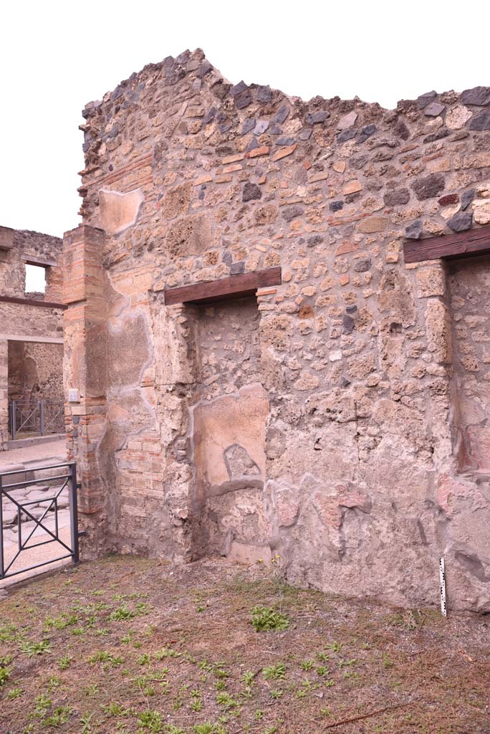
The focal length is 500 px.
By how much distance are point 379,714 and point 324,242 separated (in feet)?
9.06

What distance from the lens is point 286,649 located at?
2846 mm

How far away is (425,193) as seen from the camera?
3.17 m

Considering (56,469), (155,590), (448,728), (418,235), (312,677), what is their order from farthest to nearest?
(56,469), (155,590), (418,235), (312,677), (448,728)

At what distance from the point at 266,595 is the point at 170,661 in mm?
929

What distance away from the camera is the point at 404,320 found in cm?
323

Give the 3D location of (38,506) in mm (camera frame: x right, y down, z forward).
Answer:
(-2756, 1858, 6688)

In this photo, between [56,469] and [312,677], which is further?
[56,469]

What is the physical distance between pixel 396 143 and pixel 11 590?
4339 millimetres

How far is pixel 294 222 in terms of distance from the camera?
3.69 meters

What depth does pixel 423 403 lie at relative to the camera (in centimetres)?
315

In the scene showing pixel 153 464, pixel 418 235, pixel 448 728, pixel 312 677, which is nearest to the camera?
pixel 448 728

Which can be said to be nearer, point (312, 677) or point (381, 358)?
point (312, 677)

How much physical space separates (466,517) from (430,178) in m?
2.10

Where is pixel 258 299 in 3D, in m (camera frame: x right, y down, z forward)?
(0.10, -0.51, 3.85)

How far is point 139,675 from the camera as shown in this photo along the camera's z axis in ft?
8.80

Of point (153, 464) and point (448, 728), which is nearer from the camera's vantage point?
point (448, 728)

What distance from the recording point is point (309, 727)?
2.19 metres

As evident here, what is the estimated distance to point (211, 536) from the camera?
4352 mm

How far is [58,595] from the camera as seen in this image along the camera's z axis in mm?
3828

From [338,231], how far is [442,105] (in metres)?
0.97

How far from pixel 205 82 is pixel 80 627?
4.24 m

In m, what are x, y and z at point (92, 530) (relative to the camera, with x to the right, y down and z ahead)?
(-1.41, 1.51, 4.64)
